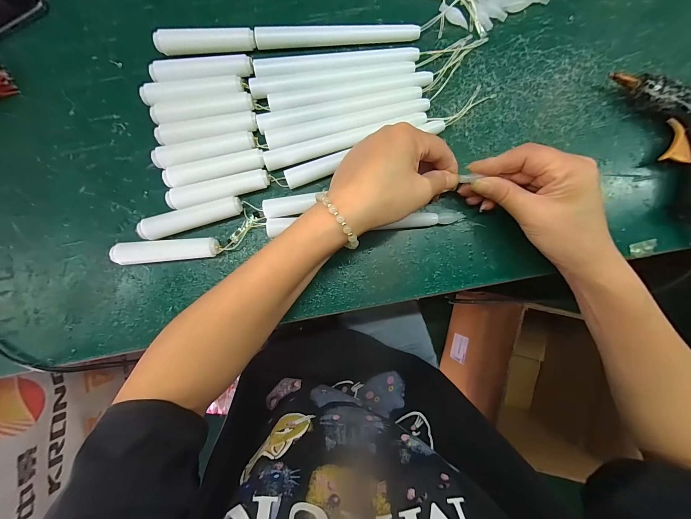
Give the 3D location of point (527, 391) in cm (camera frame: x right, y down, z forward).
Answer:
(37.4, 27.2, 61.3)

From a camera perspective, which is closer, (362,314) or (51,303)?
(51,303)

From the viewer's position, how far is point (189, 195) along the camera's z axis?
26.4 centimetres

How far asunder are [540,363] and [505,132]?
52.7 centimetres

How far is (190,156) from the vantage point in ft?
0.872

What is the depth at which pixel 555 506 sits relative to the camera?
0.711ft

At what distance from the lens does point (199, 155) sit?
0.873 ft

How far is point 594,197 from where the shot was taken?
210 mm

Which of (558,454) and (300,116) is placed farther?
(558,454)

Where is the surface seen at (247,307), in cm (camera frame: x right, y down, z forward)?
(-6.9, 3.4, 21.0)

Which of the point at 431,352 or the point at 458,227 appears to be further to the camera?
the point at 431,352

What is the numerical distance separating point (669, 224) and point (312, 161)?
1.088 feet

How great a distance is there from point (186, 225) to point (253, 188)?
6.9 centimetres

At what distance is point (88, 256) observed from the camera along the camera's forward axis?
27.9 cm

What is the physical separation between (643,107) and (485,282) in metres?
0.210

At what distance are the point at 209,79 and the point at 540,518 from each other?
0.431 m

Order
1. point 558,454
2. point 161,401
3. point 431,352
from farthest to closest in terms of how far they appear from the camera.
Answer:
point 558,454 → point 431,352 → point 161,401

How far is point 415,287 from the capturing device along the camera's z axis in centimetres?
27.0

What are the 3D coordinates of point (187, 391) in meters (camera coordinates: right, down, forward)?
(-0.112, 0.094, 0.210)

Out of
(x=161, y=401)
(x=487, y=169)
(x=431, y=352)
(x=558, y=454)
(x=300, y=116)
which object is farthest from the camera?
(x=558, y=454)

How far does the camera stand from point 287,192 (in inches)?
10.98

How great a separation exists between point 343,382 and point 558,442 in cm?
45.3

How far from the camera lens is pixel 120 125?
0.909 ft
